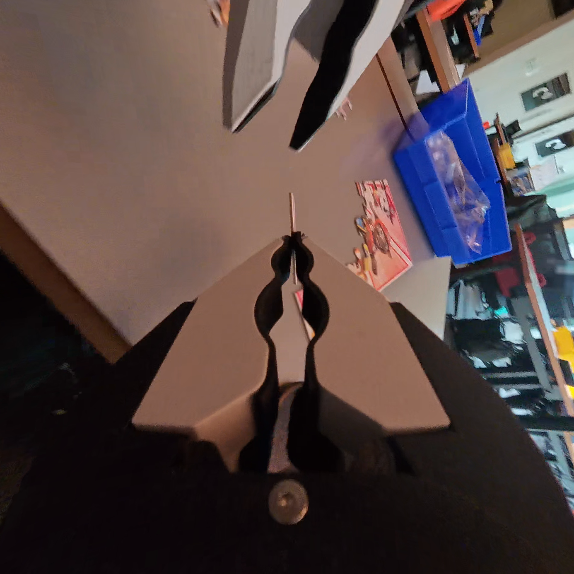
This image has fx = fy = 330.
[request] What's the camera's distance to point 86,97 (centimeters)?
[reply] Somewhere near 14 cm.
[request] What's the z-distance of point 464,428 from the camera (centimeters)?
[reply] I'd estimate 6 cm.
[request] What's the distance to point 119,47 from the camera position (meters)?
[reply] Depth: 0.16 m.
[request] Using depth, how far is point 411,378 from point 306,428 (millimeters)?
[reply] Straight line: 145 mm.
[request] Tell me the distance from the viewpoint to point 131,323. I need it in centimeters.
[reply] 14 cm from the camera.
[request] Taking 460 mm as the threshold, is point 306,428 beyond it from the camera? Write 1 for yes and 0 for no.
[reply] 0
